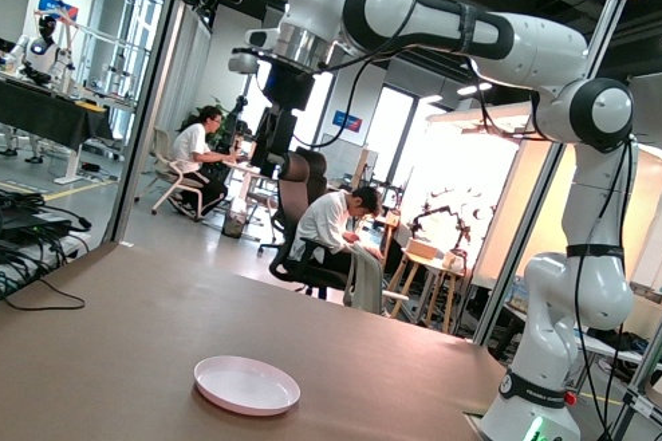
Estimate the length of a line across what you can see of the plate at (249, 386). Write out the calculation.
Actual size ≈ 18.1 cm
Edge pixels: (195, 373), (298, 399)
Apparent size = √((298 - 195)² + (399 - 373)²) = 106 px
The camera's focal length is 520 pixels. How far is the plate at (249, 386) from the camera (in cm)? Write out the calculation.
Depth = focal length · actual size / apparent size = 520 · 18.1 / 106 = 88.8 cm
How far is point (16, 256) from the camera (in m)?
1.060
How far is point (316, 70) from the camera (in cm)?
76.6
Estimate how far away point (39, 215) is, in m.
1.292
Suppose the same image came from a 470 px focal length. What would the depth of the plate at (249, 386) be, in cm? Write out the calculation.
Depth = focal length · actual size / apparent size = 470 · 18.1 / 106 = 80.3 cm
